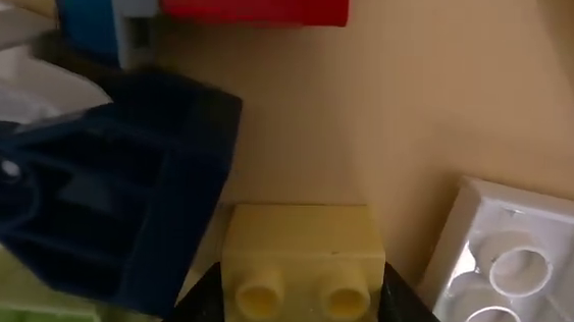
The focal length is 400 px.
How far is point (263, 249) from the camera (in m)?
0.077
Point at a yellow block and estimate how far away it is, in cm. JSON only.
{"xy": [305, 234], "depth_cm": 8.2}
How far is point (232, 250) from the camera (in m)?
0.077
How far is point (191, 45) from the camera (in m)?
0.082
